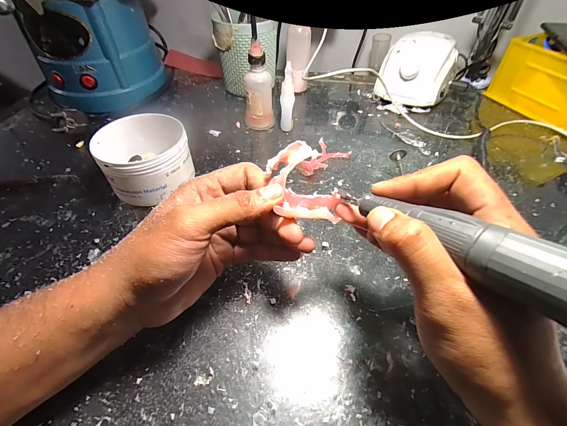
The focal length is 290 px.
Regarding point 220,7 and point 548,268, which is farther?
point 220,7

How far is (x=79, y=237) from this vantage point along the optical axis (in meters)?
0.291

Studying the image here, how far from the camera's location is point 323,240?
0.953 ft

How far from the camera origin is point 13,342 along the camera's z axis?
15.3 cm

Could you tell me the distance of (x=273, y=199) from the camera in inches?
7.75

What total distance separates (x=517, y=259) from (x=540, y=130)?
445mm

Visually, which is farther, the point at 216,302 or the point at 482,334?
the point at 216,302

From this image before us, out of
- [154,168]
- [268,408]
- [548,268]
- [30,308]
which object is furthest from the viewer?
[154,168]

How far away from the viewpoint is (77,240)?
0.288m

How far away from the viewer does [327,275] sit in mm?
263

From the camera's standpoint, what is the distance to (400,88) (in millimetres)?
453

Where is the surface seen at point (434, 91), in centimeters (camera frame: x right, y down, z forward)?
(22.8, -18.3, 44.3)

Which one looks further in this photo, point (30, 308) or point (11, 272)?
point (11, 272)

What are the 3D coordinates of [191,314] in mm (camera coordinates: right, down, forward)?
(-74, 82, 236)

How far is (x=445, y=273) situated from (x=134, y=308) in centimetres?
17.2

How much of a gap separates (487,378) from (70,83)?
53.3 centimetres

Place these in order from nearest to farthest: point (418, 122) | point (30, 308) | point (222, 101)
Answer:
point (30, 308), point (418, 122), point (222, 101)

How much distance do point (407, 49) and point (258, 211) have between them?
0.414 m

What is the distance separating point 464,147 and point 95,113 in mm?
524

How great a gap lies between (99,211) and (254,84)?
0.781ft

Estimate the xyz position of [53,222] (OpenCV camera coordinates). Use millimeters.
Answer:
(-236, 10, 302)

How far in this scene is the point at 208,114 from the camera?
45.6cm

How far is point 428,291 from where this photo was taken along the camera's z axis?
0.133 meters
